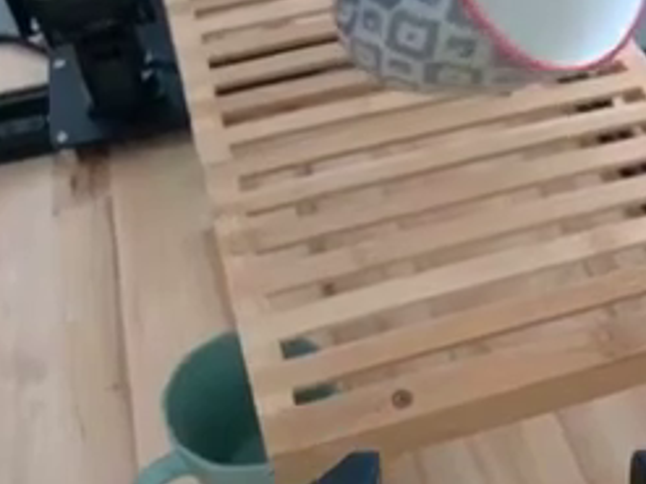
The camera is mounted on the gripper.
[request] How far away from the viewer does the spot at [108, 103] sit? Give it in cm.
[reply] 74.5cm or so.
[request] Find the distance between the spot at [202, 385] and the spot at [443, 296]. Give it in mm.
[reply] ~155mm
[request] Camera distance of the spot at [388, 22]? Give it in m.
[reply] It's 0.305m away.
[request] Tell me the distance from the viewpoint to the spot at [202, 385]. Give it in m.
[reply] Around 0.459m.
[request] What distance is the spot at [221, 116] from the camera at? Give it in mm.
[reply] That's 478mm.
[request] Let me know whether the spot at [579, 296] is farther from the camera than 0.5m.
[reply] no
